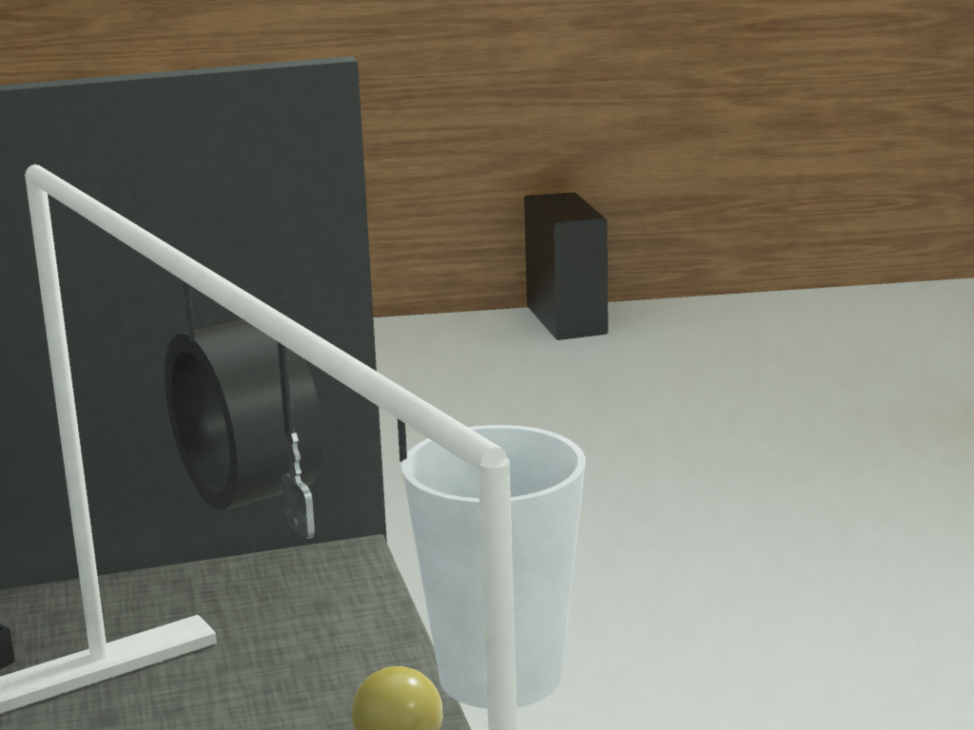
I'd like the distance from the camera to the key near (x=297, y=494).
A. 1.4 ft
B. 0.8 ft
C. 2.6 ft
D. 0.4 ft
C

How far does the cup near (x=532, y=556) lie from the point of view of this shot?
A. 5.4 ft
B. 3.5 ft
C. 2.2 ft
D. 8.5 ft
C

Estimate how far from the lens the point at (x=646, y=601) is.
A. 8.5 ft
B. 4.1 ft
A

